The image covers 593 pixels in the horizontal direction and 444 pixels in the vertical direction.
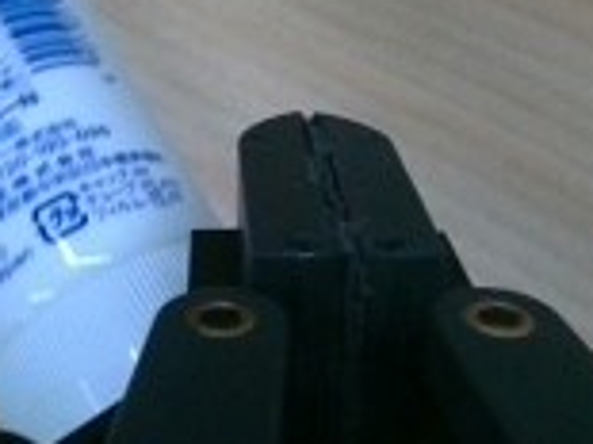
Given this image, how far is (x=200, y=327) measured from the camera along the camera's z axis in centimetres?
7.1

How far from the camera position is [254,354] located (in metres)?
0.067

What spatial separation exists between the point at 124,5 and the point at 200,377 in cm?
11.3

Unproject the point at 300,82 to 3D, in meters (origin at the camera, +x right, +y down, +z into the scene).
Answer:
(0.001, -0.026, 0.154)

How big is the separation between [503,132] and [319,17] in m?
0.041

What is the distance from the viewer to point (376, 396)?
8.0 centimetres

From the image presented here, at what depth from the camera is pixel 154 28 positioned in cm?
15.8

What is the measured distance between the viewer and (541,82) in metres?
0.155

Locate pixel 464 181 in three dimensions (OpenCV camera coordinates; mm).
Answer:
(29, -7, 148)

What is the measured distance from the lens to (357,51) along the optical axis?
0.513ft

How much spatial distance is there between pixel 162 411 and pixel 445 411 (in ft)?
0.075

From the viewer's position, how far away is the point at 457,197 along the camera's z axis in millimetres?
147

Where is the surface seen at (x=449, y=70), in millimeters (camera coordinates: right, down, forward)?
(28, -28, 155)

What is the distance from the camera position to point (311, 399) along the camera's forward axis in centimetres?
7.9

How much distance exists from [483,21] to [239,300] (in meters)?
0.105

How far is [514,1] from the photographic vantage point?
161 mm

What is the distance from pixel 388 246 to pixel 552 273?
0.238 ft
